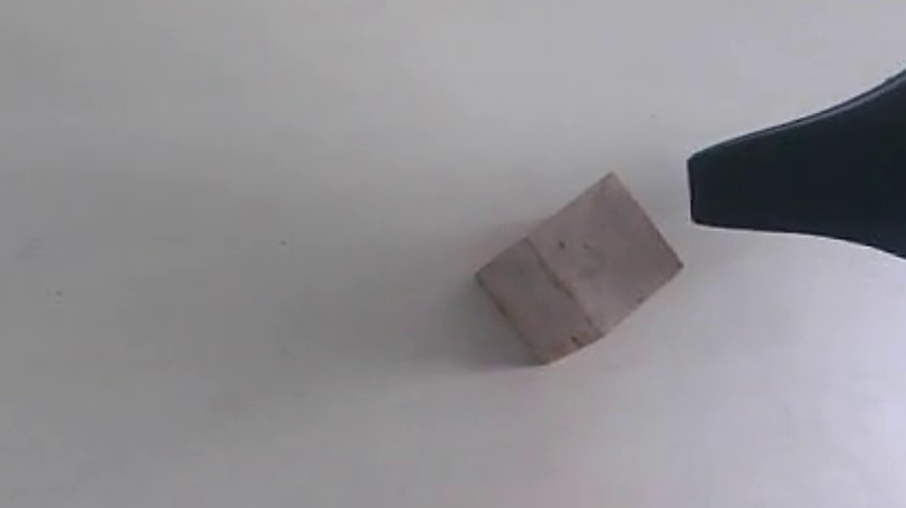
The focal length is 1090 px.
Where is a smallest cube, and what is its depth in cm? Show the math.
Pixel: (598, 258)
Endpoints: (511, 325), (649, 221)
Apparent size = sqrt((649 - 511)**2 + (325 - 221)**2) = 173 px
Real size ~ 5.4 cm
Distance = focal length * real size / apparent size = 1090 * 5.4 / 173 = 34.0 cm
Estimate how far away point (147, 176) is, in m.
0.335
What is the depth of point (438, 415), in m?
0.348
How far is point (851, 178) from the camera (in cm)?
28.3
